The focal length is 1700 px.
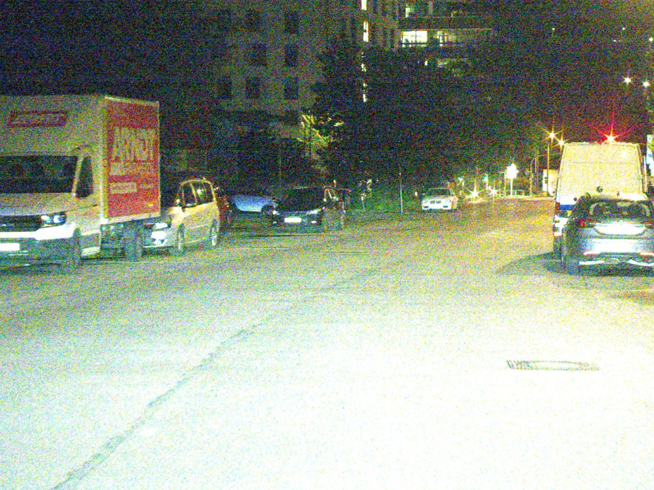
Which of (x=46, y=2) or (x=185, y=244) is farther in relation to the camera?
(x=46, y=2)

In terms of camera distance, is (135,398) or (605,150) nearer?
(135,398)

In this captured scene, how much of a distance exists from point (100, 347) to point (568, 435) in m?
6.65

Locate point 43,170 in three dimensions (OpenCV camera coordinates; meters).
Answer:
(-5.26, -1.37, 31.62)

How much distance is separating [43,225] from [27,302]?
6.70 metres

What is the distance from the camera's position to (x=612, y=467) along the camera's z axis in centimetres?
962

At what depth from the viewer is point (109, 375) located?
46.3 feet

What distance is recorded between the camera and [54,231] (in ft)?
95.3

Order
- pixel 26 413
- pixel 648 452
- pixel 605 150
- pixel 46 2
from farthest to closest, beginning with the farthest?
pixel 46 2 → pixel 605 150 → pixel 26 413 → pixel 648 452

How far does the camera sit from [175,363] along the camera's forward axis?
1510cm

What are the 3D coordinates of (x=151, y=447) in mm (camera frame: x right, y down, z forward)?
(-1067, 1226, 10431)

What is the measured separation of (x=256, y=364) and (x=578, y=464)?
567 centimetres

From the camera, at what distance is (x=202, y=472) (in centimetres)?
940

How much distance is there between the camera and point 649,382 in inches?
550

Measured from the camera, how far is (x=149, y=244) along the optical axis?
34.2 meters

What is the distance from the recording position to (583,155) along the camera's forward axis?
36086 millimetres

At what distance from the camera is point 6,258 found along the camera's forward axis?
2925 cm

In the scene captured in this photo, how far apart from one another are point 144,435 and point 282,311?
10.1 meters

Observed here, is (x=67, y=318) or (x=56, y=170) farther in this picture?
(x=56, y=170)

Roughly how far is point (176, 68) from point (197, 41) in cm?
267

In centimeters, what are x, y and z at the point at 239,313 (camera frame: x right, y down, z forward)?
(-106, 83, 2065)

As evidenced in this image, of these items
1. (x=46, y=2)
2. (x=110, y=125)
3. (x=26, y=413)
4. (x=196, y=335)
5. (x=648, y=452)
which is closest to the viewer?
(x=648, y=452)

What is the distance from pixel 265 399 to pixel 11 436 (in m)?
2.43
